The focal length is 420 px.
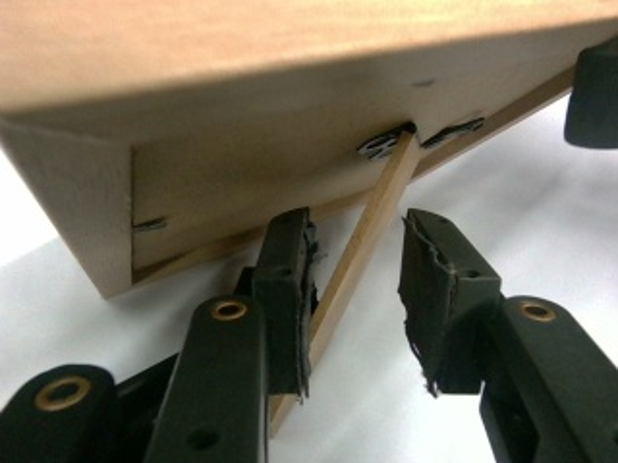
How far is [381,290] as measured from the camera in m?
0.154

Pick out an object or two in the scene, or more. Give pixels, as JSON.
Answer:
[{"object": "thin wooden strut", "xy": [373, 222]}, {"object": "small metal hinge", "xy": [387, 145]}]

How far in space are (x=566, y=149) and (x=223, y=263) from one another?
0.679 feet

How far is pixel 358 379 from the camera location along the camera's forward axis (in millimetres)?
133

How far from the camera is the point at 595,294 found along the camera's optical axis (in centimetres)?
17.6

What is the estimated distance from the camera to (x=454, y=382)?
0.076 metres

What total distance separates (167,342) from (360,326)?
0.206ft

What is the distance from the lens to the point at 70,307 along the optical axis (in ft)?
0.419

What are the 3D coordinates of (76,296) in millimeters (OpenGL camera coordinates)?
(-72, -20, -130)

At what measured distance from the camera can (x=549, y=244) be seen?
0.614 ft

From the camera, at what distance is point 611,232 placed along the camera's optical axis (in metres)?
0.201

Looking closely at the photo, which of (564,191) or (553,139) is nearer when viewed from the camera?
(564,191)

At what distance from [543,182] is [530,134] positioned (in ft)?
0.122

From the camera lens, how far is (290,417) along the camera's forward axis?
0.123 m

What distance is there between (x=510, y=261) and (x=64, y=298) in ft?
0.552

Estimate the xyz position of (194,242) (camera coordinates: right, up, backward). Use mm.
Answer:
(-33, -3, -119)

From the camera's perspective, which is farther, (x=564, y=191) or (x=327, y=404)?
(x=564, y=191)

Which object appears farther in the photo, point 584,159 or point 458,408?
point 584,159
